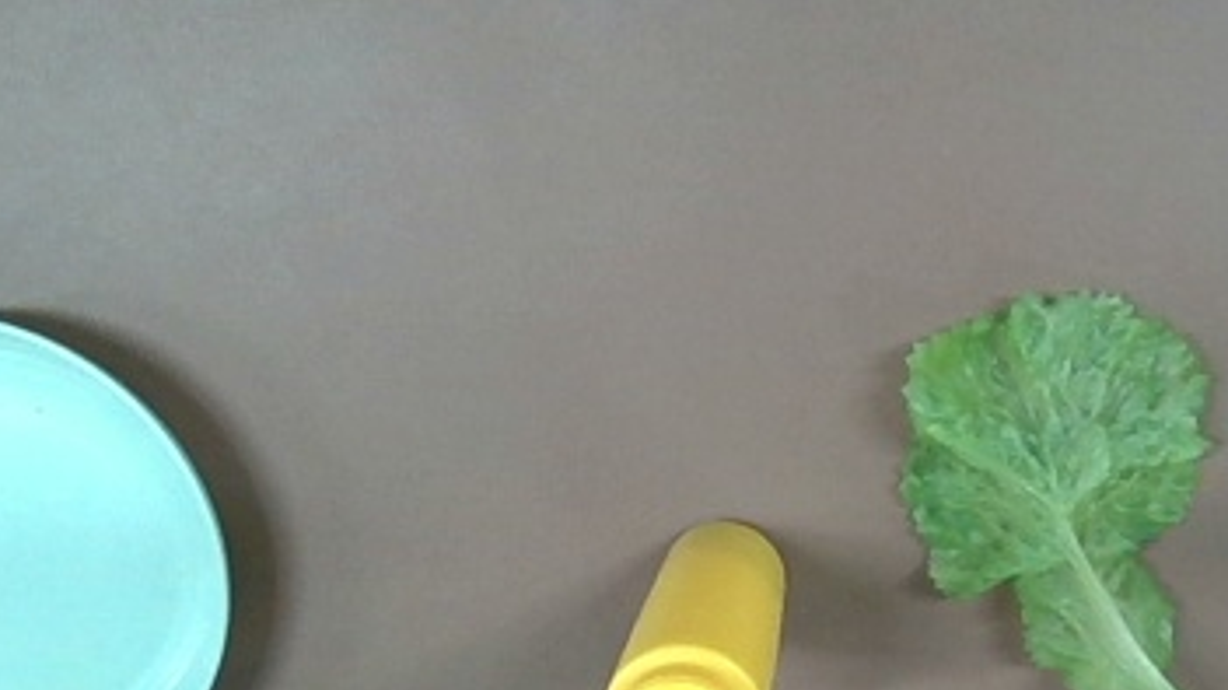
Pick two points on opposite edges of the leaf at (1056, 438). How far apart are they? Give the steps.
Real size ≈ 13.9 cm
Endpoints: (1051, 671), (1060, 296)
Size in the image = √((1060 - 1051)² + (671 - 296)²) = 375 px
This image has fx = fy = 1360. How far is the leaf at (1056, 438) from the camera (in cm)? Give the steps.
Depth = focal length · real size / size in the image = 1360 · 13.9 / 375 = 50.4 cm
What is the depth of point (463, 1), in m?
0.481
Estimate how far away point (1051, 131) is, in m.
0.483
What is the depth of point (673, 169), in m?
0.492
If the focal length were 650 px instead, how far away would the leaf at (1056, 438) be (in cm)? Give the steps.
Depth = focal length · real size / size in the image = 650 · 13.9 / 375 = 24.1 cm
